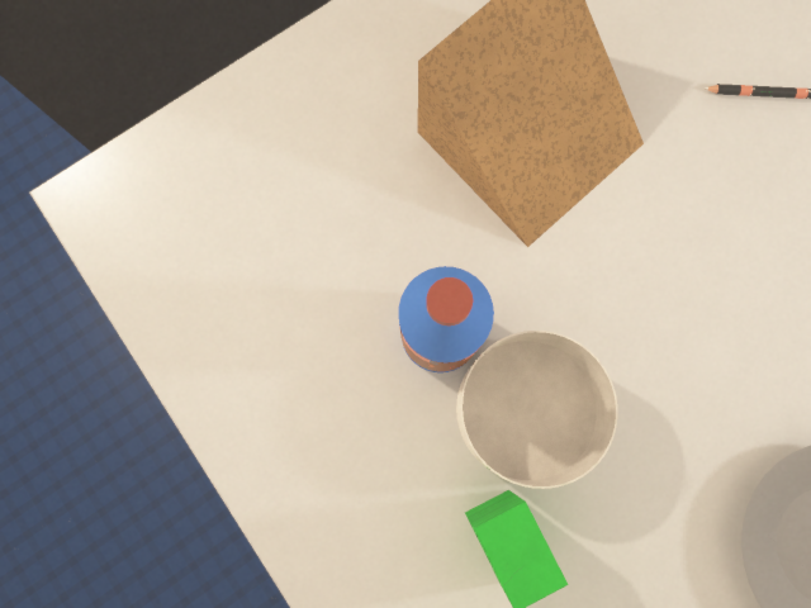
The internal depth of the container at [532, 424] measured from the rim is 5.7 cm.
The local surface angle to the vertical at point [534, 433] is 90°.
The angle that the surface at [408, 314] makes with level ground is 58°.
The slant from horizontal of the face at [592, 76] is 41°.
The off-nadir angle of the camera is 10°.
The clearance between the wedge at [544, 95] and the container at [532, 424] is 8.5 cm.
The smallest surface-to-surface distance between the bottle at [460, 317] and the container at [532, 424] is 0.4 cm.
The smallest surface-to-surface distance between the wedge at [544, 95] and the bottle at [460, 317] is 7.8 cm.
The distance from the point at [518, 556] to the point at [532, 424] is 12.8 cm.
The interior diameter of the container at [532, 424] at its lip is 11.9 cm.
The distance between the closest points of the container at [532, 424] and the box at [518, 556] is 0.8 cm.
